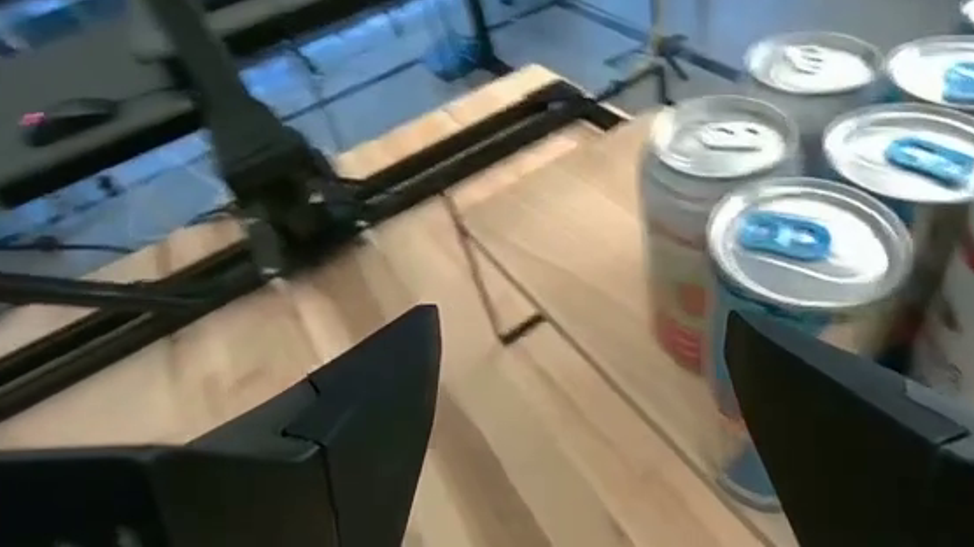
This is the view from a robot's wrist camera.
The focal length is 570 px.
Query: how far is the hand from the can near column 808, row 241 at the finger tips
Roughly is fine.
Result: 8 centimeters.
